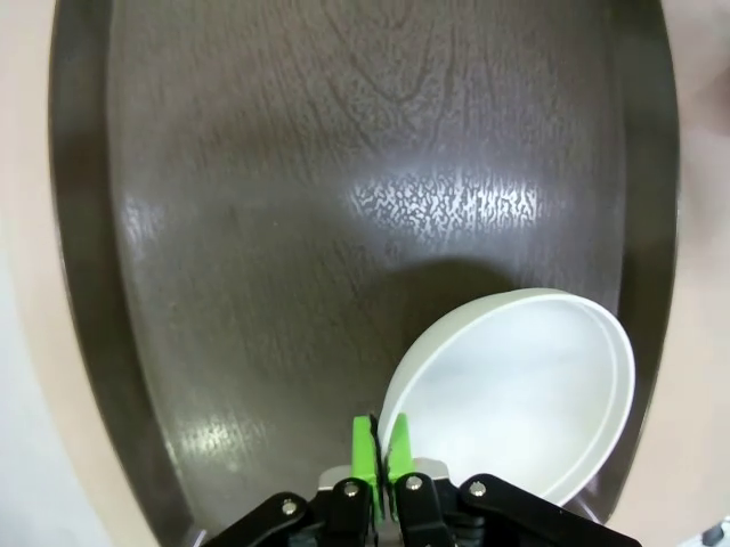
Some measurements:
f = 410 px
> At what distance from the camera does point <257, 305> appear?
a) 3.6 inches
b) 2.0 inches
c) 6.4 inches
c)
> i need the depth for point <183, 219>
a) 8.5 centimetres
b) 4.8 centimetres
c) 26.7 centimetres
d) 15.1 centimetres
d)
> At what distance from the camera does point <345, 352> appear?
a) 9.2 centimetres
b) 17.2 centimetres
b)
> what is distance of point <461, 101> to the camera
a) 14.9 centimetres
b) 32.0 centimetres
a)
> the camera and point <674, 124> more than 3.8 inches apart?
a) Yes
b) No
a)
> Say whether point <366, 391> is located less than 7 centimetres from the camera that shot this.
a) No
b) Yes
a)
